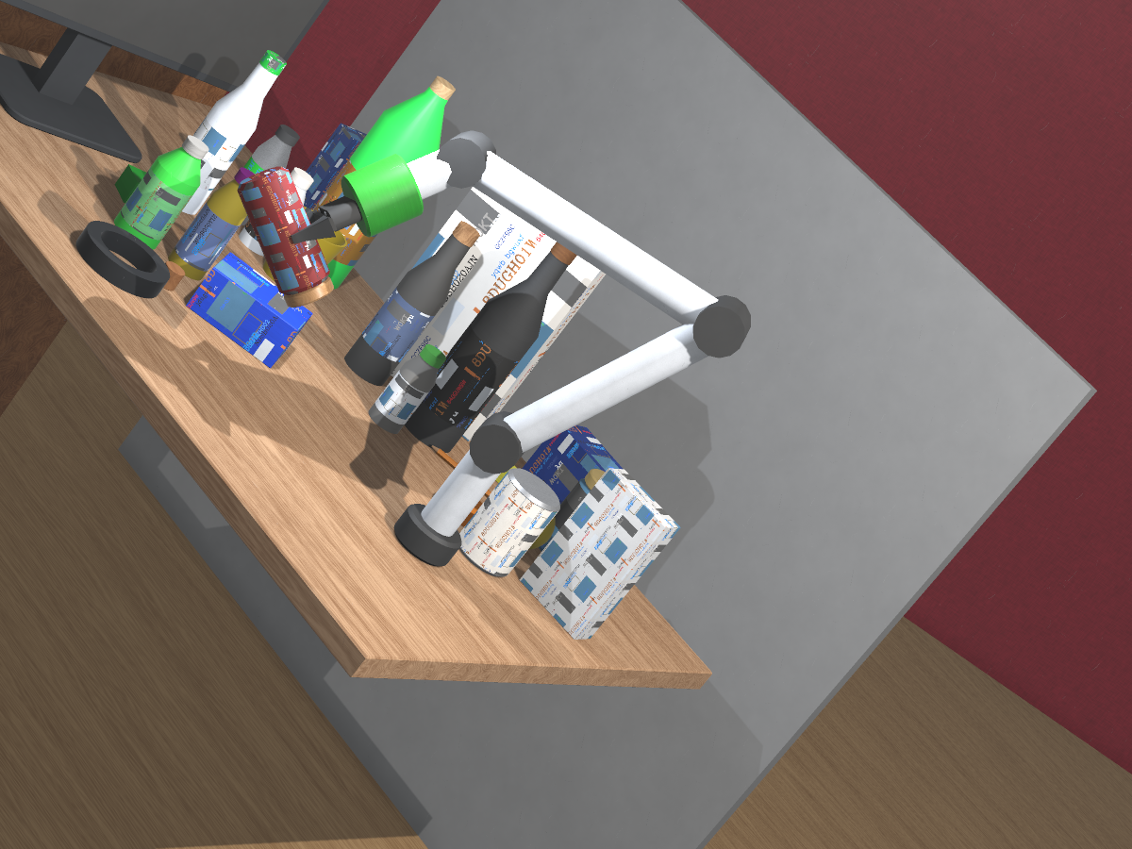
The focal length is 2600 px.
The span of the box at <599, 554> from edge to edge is 0.4 ft.
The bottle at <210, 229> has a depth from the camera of 10.3 ft.
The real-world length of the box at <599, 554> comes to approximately 0.6 ft.
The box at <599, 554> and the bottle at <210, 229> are 2.0 ft apart.
